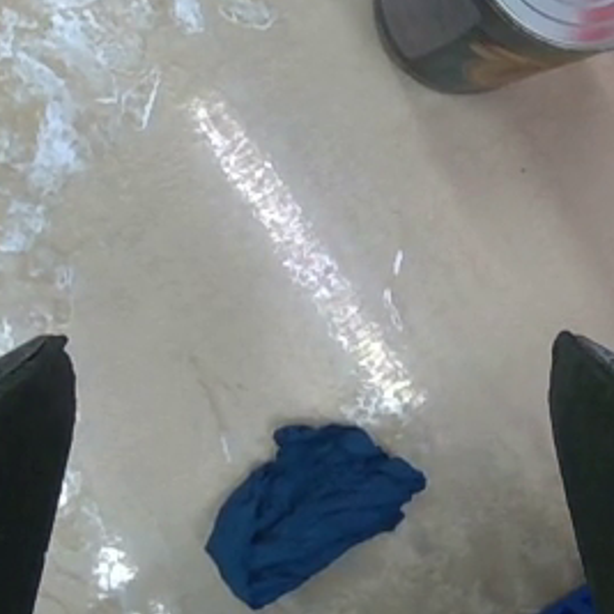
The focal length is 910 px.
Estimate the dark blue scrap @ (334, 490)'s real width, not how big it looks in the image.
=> 4.6 centimeters
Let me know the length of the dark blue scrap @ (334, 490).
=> 7.5 centimeters
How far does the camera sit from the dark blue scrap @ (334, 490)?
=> 34.2 centimeters
